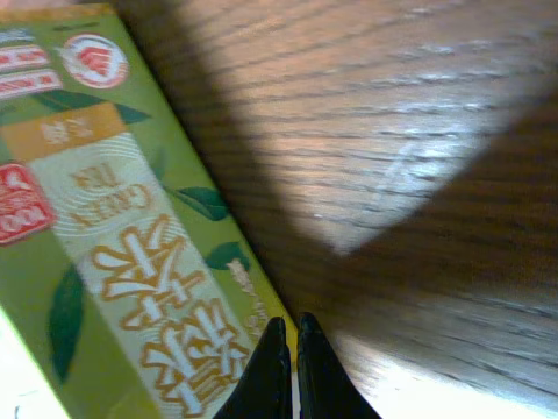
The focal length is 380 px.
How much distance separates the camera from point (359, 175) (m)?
Roughly 0.072 m
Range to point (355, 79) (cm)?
Roughly 6.4 cm
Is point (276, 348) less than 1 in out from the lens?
No
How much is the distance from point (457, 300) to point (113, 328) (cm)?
Roughly 7.0 cm
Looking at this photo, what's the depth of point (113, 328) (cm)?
Roughly 8.0 cm
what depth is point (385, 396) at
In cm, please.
Roughly 9.5 cm
